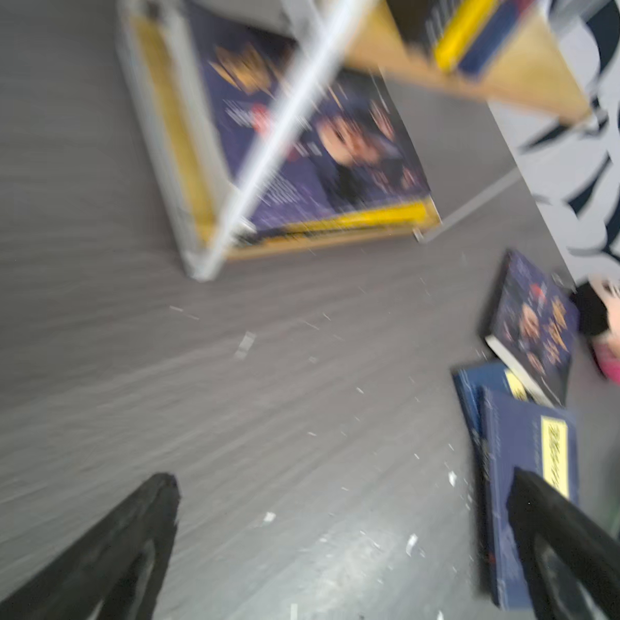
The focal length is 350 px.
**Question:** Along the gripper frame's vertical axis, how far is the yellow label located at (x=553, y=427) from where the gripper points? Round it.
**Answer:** down 23 cm

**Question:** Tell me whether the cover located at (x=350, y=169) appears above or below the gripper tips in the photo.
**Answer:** above

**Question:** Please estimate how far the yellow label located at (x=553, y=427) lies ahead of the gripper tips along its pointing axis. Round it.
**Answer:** 24 cm

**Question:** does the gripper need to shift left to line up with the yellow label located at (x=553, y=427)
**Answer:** no

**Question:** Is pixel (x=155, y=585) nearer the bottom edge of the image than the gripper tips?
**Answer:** yes

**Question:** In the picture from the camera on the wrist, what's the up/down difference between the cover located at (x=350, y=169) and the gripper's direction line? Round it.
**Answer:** up 5 cm

